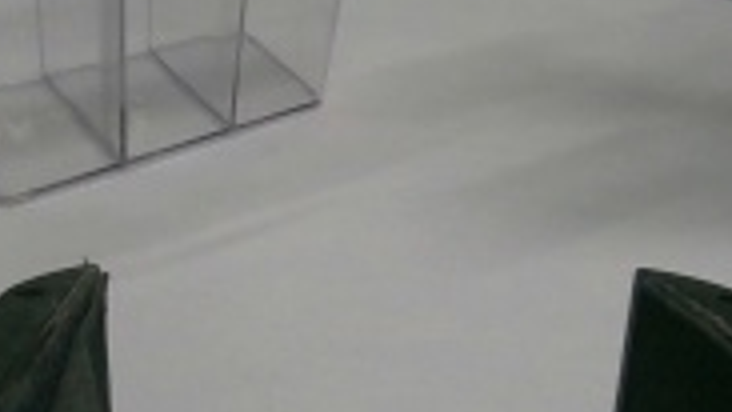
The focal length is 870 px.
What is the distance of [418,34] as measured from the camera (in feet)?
1.240

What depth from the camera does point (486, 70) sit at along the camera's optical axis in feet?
1.201

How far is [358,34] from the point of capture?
0.369 metres

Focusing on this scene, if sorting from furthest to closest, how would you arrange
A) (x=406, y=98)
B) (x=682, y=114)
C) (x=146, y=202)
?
(x=682, y=114)
(x=406, y=98)
(x=146, y=202)

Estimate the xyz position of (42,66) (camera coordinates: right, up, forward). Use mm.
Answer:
(-88, 38, 232)

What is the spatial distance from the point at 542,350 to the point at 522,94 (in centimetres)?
13.7

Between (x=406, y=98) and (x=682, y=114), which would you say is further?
(x=682, y=114)

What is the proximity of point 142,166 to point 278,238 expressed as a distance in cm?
5.3

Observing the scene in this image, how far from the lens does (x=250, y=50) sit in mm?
280

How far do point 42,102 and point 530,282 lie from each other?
0.153m

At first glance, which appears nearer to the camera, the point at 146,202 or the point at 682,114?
the point at 146,202

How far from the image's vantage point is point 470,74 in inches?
14.18

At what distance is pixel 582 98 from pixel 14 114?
8.73 inches

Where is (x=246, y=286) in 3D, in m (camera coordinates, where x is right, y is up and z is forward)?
(-0.035, -0.023, 0.246)

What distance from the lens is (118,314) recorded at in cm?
22.8

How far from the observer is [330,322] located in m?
0.241

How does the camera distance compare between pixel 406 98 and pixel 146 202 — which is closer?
pixel 146 202

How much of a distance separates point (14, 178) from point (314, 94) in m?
0.112

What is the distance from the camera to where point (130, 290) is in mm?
235

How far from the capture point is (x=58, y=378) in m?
0.080

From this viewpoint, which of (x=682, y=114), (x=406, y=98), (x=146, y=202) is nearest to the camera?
(x=146, y=202)

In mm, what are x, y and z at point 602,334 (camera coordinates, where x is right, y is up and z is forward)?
(68, -38, 259)

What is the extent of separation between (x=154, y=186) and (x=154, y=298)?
49 millimetres
